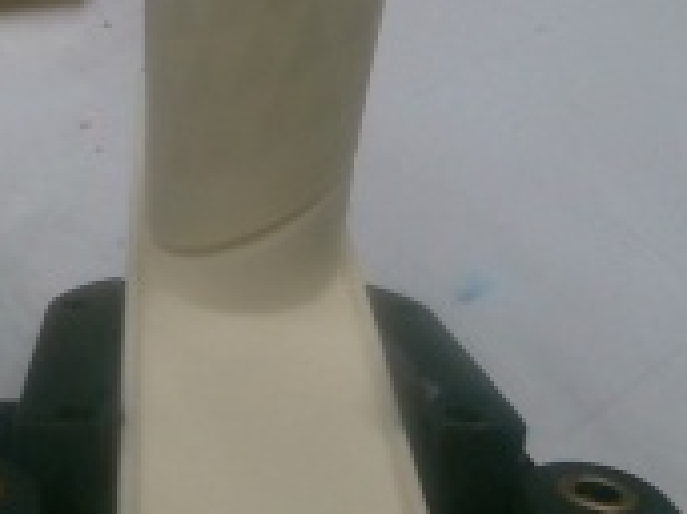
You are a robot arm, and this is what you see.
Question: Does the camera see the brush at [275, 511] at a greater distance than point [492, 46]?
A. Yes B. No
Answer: B

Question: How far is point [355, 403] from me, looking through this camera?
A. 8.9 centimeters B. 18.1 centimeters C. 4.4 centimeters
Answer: A

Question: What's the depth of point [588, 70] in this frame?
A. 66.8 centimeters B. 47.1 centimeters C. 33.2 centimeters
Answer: C

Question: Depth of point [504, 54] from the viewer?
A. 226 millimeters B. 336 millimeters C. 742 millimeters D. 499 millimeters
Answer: B

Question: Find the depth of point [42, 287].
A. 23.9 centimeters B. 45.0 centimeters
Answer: A

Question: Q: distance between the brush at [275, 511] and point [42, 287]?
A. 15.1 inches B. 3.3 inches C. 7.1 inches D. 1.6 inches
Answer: C

